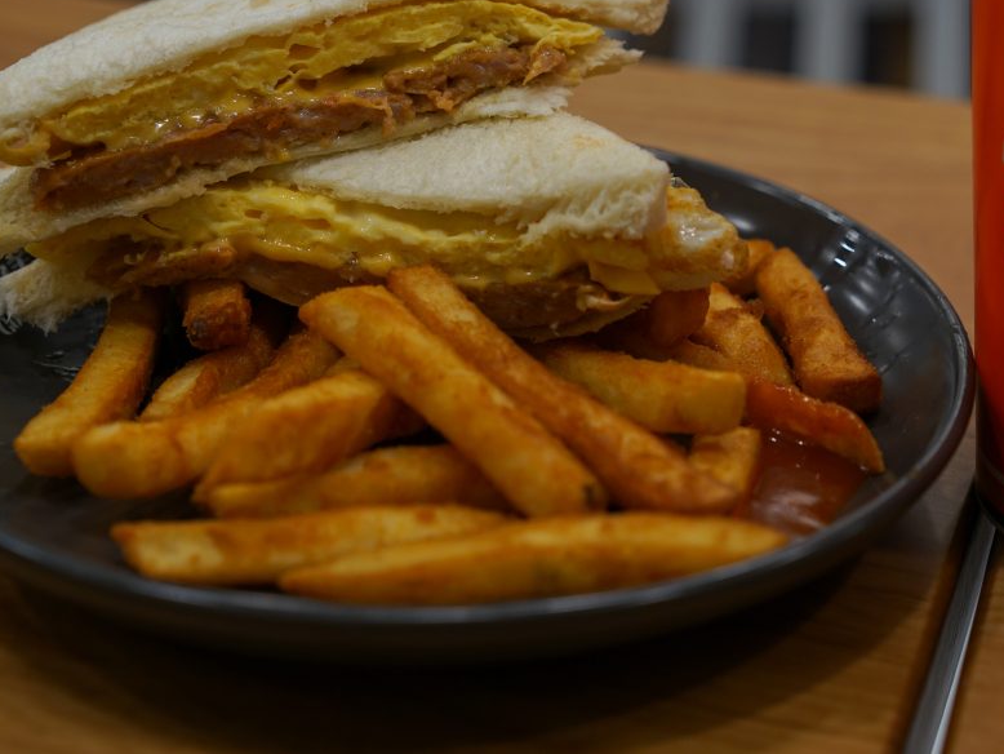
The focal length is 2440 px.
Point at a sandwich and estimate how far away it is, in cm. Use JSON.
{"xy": [278, 79], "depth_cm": 50.0}
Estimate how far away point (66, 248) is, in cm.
49.1
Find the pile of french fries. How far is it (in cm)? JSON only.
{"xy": [452, 438], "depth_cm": 41.4}
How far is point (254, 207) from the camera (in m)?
0.487
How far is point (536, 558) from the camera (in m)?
0.390
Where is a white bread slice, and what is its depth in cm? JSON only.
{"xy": [272, 13], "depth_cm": 50.0}
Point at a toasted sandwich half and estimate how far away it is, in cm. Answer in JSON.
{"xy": [417, 209], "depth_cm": 47.7}
